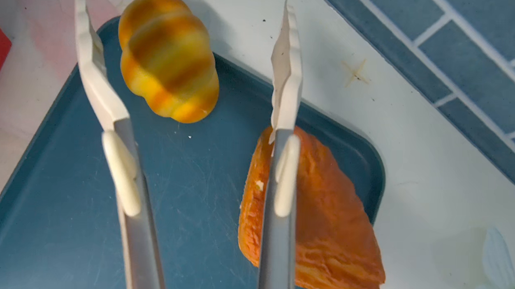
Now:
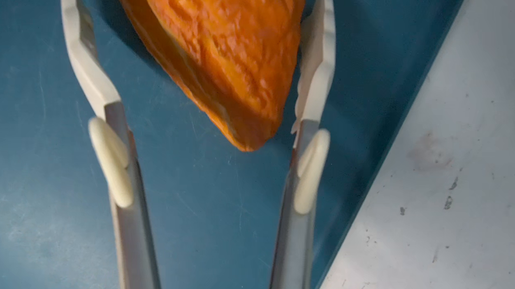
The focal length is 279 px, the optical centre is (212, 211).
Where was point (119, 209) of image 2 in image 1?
moved
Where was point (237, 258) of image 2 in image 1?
out of view
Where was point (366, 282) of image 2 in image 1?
out of view
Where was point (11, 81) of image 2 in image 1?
out of view
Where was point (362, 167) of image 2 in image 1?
out of view
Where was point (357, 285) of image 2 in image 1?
out of view
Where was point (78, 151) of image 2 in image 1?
out of view
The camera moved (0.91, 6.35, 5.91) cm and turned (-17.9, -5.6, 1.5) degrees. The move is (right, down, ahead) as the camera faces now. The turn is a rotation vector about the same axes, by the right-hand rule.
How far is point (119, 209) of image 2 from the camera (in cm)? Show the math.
In image 1: it moved, so can't triangulate
Estimated depth ≈ 7.8 cm
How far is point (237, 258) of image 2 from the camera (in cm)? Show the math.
In image 1: out of view, so can't triangulate
Estimated depth ≈ 19.0 cm
